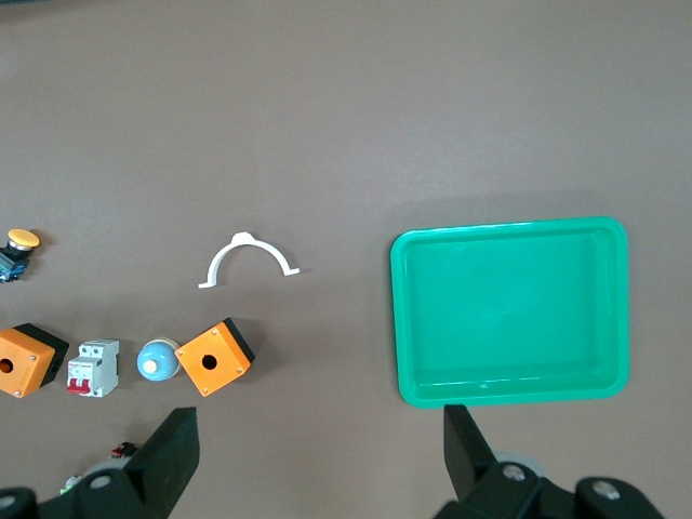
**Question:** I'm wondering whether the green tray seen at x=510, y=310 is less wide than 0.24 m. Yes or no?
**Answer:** no

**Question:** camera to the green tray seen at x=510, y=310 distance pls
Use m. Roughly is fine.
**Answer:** around 0.62 m

